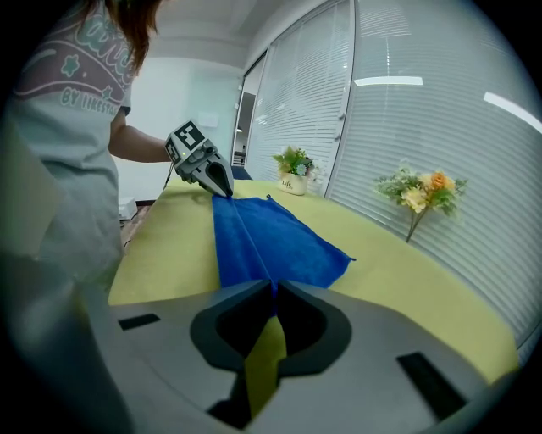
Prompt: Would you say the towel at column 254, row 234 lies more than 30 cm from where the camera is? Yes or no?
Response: No.

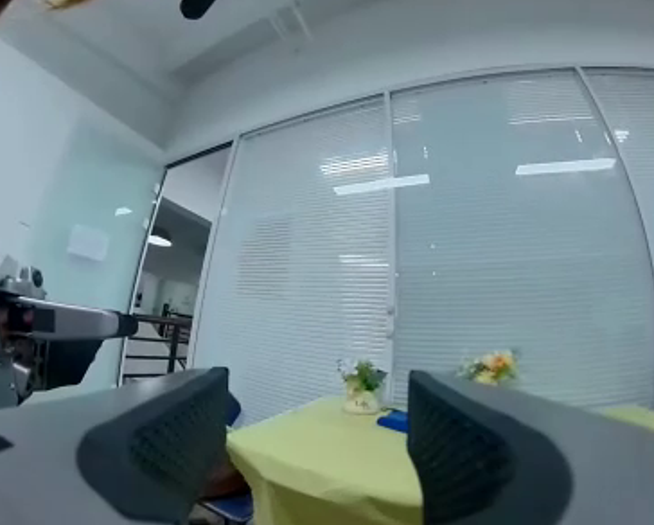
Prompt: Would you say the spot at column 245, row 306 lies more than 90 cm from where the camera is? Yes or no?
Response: Yes.

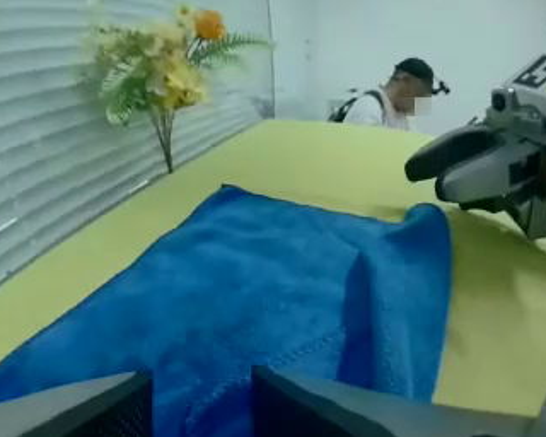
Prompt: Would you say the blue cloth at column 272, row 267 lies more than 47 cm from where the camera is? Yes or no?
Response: No.

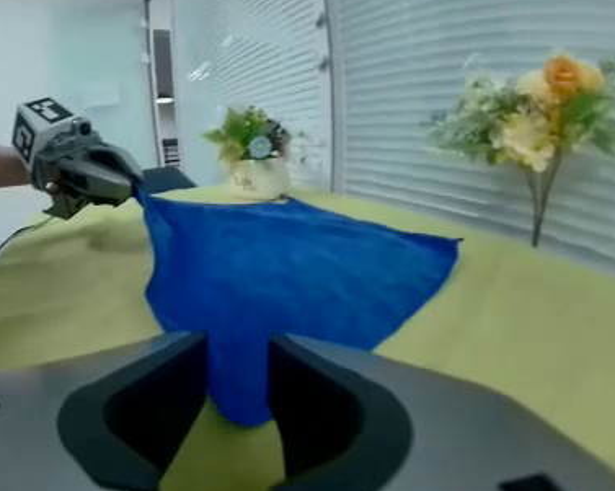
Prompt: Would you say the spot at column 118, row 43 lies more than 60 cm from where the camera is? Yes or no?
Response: Yes.

